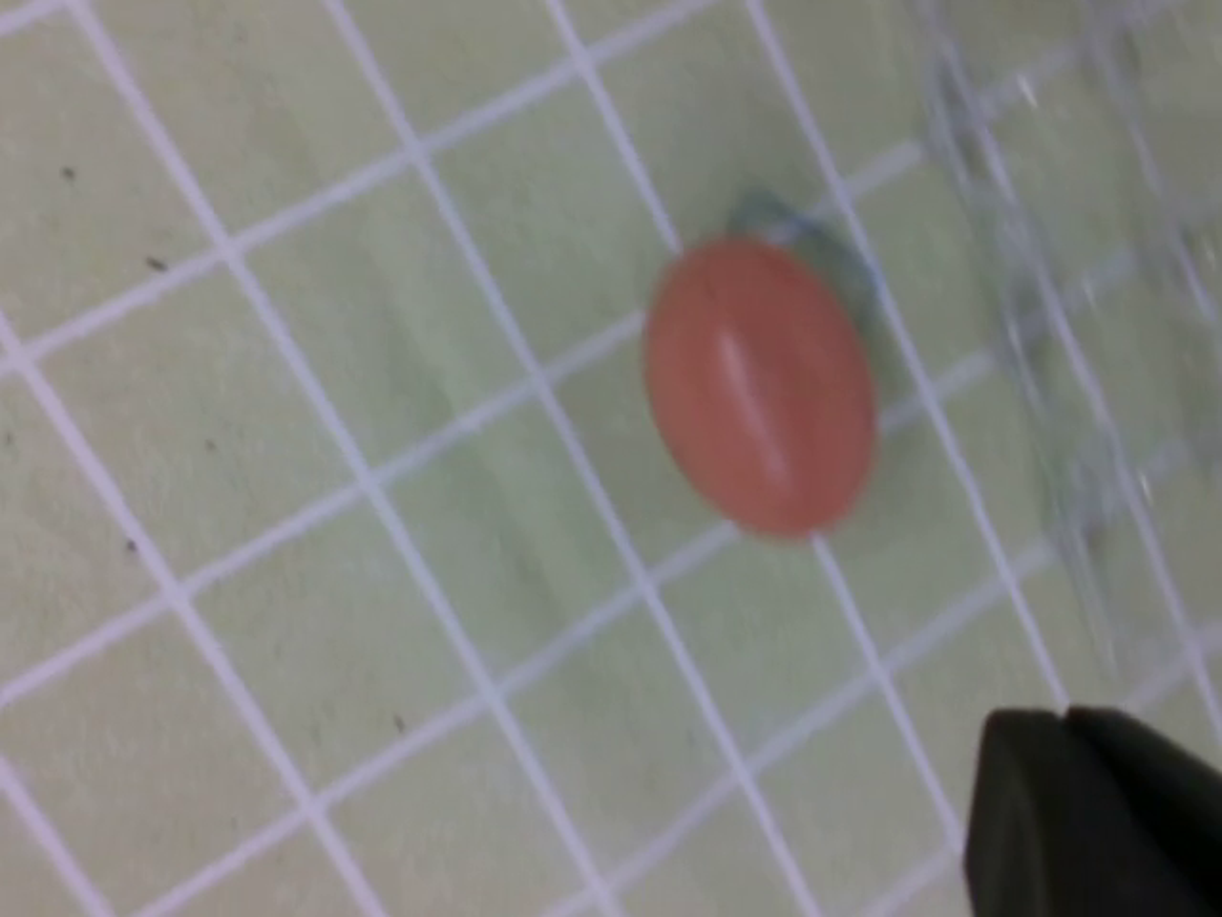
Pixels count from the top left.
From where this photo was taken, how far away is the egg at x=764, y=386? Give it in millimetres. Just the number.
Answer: 216
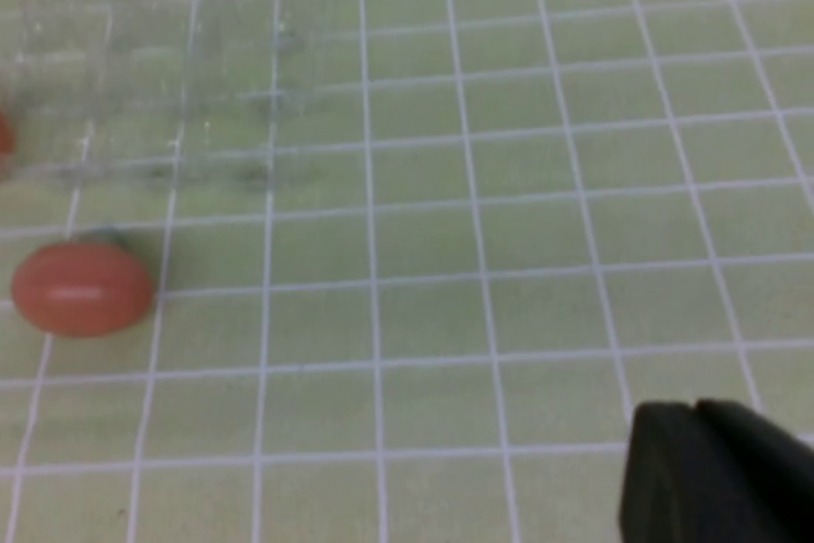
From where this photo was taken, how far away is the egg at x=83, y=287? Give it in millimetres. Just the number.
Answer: 361
